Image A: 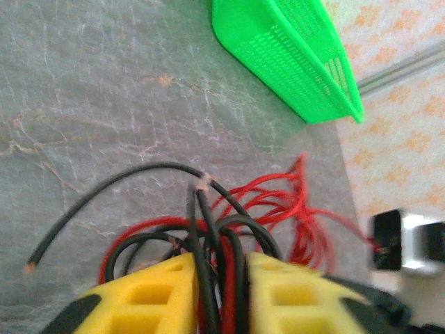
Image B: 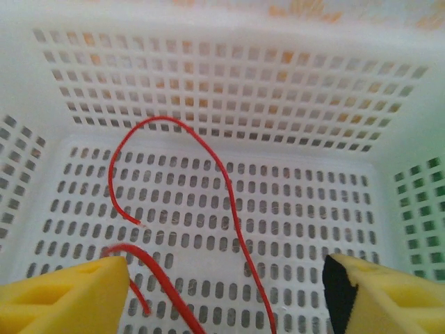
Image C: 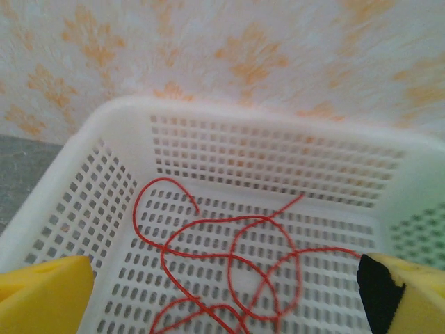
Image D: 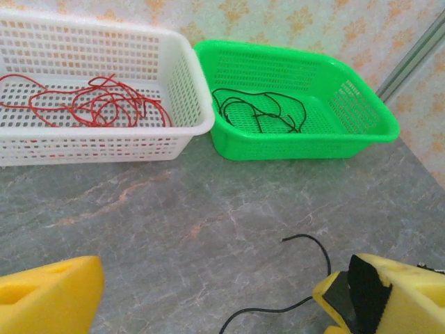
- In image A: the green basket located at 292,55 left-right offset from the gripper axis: 92 millimetres right
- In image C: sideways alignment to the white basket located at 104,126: 112 millimetres left
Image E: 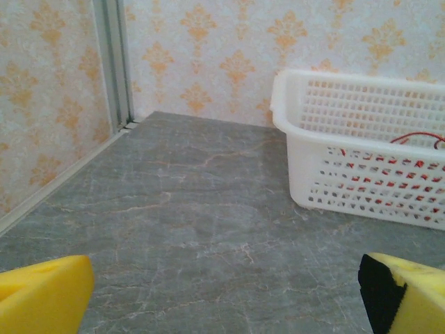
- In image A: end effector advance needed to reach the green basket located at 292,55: 328 millimetres
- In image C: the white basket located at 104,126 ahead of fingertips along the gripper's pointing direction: 179 millimetres
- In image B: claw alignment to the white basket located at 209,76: 10 millimetres left, 46 millimetres up
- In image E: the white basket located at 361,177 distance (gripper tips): 204 millimetres
